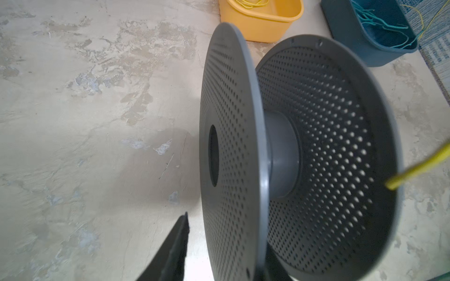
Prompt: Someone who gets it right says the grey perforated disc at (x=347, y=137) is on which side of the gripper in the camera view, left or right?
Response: right

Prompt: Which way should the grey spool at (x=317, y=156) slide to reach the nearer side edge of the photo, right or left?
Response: right

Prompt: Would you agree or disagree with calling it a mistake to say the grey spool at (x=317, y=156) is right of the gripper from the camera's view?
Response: disagree

